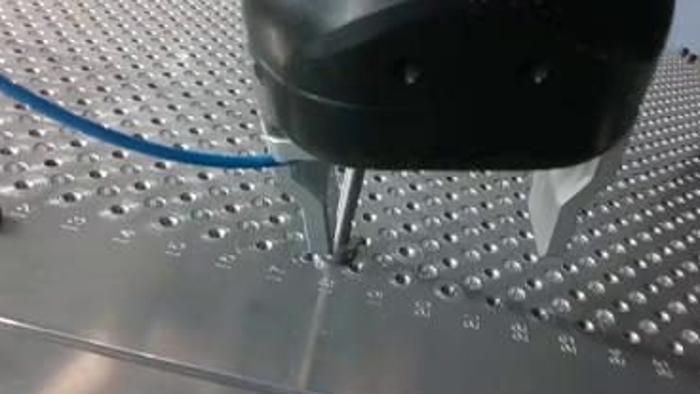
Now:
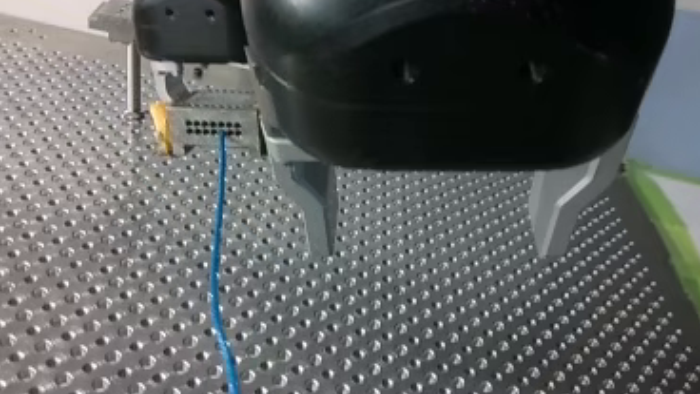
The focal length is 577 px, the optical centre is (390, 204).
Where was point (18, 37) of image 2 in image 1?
out of view
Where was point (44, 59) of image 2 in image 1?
out of view
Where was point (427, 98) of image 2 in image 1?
on the gripper
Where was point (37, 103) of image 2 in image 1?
out of view
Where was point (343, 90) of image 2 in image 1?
on the gripper
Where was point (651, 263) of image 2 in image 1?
out of view
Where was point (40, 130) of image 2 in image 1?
out of view
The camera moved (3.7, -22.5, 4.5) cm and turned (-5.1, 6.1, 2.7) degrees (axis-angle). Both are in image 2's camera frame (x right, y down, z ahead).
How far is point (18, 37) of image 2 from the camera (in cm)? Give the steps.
Match in image 1: out of view, so can't triangulate
Estimated depth ≈ 62.2 cm
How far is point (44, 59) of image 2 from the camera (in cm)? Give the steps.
Match in image 1: out of view, so can't triangulate
Estimated depth ≈ 59.8 cm
